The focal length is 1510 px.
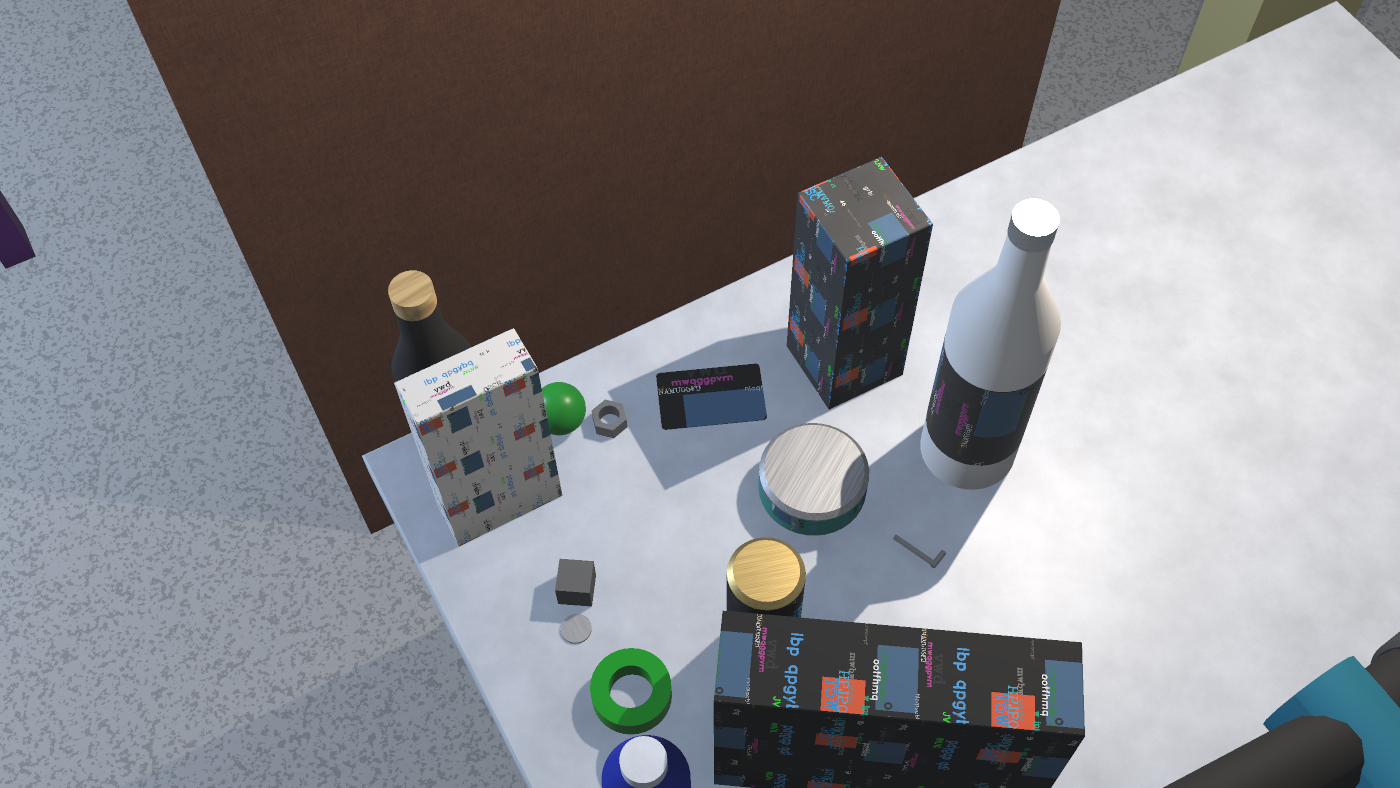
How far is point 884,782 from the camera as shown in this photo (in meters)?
1.03

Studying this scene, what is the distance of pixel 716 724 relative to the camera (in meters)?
0.96

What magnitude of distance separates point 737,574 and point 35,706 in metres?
1.30

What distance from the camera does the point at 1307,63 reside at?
55.68 inches

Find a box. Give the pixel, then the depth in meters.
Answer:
[891, 706], 0.918 meters

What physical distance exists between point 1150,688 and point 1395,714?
28.8 centimetres

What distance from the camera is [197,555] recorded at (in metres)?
2.04

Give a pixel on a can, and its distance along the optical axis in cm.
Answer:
(813, 479), 115.5 cm

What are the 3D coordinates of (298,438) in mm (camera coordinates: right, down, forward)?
(-567, 63, 2130)

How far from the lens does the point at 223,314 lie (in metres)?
2.24

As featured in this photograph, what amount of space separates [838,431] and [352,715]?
3.285 ft

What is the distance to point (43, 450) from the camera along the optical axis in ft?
6.97

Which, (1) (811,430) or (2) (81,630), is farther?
(2) (81,630)

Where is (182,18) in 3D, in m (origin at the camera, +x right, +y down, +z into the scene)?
(-0.427, -0.310, 1.244)

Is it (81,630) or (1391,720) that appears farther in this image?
(81,630)

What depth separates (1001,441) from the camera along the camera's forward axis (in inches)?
44.28

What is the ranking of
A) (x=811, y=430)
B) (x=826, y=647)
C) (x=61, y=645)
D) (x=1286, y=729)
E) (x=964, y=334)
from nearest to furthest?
(x=1286, y=729)
(x=826, y=647)
(x=964, y=334)
(x=811, y=430)
(x=61, y=645)

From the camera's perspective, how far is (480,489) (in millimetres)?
1115

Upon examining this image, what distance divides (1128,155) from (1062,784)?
1.923 ft
